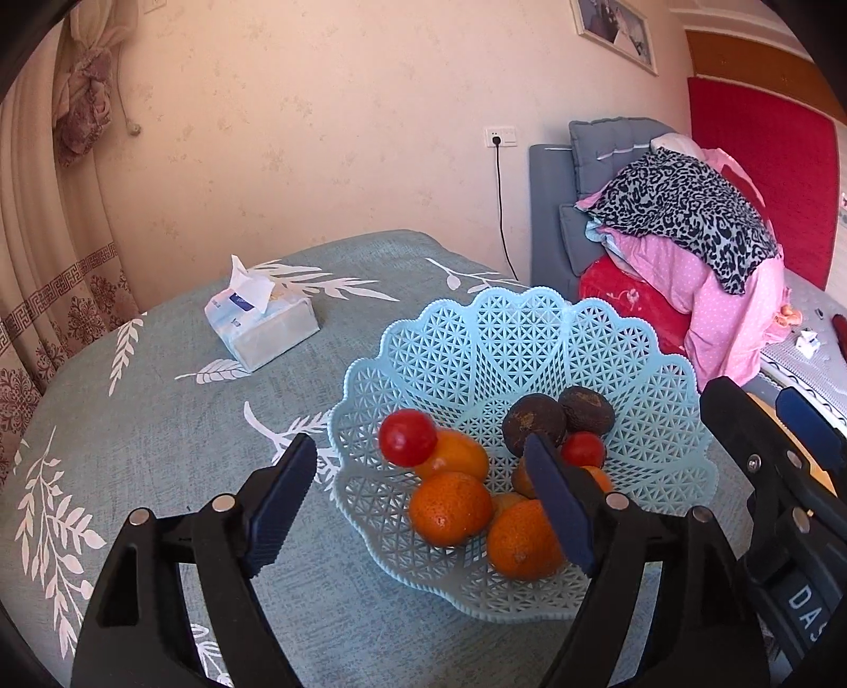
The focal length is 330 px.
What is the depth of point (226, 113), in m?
0.688
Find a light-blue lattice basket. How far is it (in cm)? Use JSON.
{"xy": [460, 364], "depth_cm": 23.6}
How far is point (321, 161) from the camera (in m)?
0.923
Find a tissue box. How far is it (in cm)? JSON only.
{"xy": [254, 335], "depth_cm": 27.7}
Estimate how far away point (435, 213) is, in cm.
121.0
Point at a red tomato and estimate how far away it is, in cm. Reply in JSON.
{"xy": [407, 433], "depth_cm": 14.9}
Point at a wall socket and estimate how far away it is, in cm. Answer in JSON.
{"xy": [507, 135], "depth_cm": 116.1}
